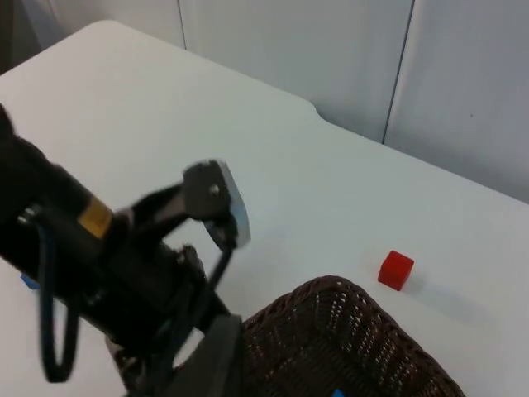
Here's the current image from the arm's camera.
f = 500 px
### If you cut the picture in two and binned the half without the small red block at 395,269, which half, right or left, did you bin?
left

### Scanning sideways across the image, starting from which edge, right or left, would the small red block at 395,269 turn up later?
left

